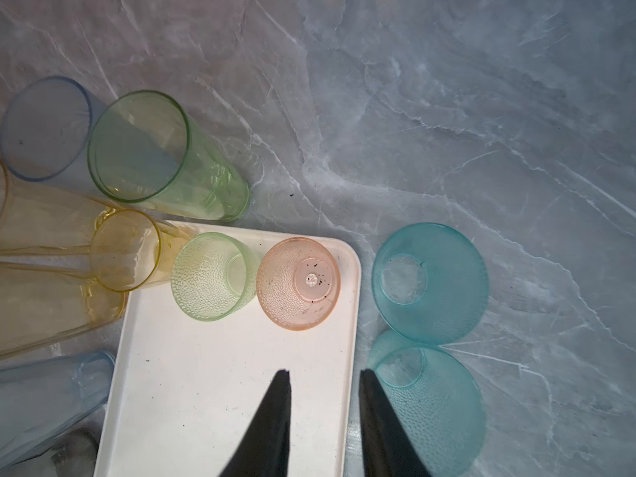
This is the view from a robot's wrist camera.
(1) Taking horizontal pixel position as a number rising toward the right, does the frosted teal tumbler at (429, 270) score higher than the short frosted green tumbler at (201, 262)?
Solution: Yes
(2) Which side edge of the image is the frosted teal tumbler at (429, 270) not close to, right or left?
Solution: Left
